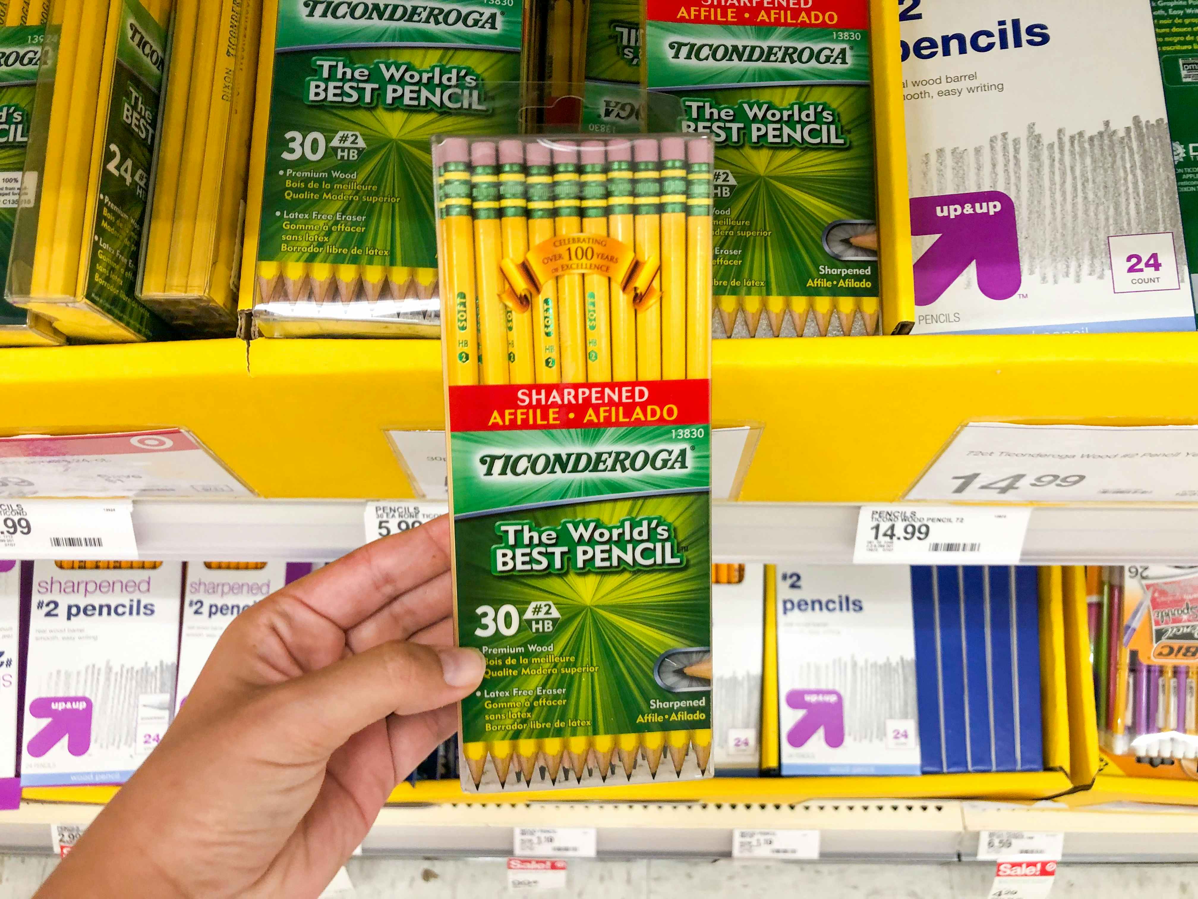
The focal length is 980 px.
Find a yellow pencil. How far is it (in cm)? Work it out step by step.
Position in the image: (459, 258)
Edge pixels: (452, 138), (464, 383)
Size in pixels = sqrt((464 - 452)^2 + (383 - 138)^2) = 245 px
Actual size: about 7.2 cm
Distance from the camera = focal length * actual size / size in pixels = 980 * 7.2 / 245 = 28.8 cm
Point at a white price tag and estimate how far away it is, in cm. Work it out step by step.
Position in the image: (939, 535)
Edge pixels: (857, 536), (1026, 534)
Size in pixels = sqrt((1026 - 857)^2 + (536 - 534)^2) = 169 px
Actual size: about 6.7 cm
Distance from the camera = focal length * actual size / size in pixels = 980 * 6.7 / 169 = 38.9 cm
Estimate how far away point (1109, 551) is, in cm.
38.8
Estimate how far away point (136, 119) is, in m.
0.325
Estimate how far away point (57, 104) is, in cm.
31.3
